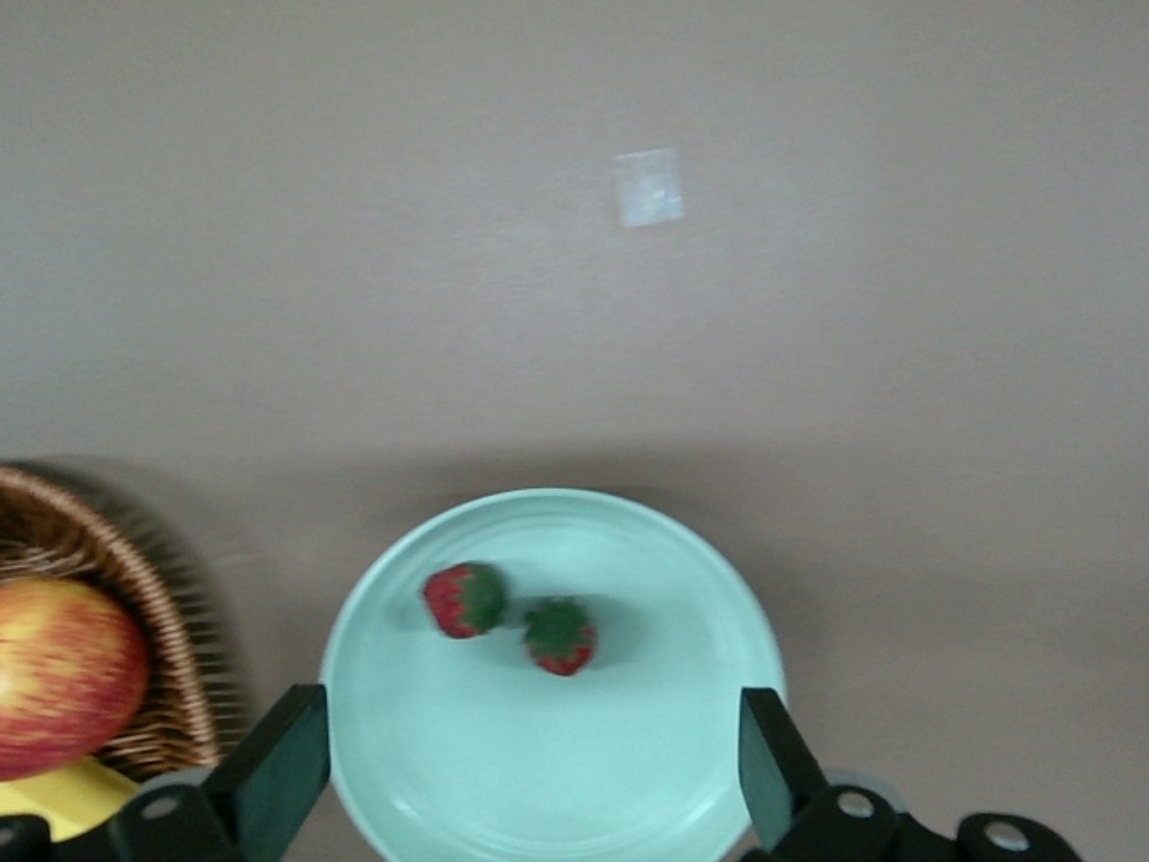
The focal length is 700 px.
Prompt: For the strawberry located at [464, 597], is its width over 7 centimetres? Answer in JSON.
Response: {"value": false}

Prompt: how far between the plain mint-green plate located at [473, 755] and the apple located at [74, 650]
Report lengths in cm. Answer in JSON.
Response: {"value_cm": 16.7}

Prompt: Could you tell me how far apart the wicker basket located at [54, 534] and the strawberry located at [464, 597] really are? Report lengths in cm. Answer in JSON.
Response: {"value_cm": 18.3}

